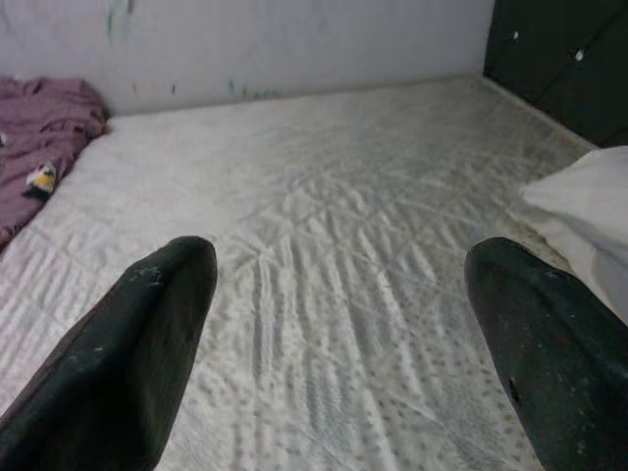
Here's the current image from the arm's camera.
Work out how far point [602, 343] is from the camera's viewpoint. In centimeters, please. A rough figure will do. 6 centimetres
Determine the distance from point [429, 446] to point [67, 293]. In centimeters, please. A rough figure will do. 58 centimetres
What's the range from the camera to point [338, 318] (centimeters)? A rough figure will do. 56 centimetres
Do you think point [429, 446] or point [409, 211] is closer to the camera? point [429, 446]
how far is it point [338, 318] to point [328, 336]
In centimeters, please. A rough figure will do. 3 centimetres
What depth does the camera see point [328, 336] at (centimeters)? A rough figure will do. 54 centimetres
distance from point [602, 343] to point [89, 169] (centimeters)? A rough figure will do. 112 centimetres
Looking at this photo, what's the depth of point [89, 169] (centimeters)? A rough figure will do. 99 centimetres
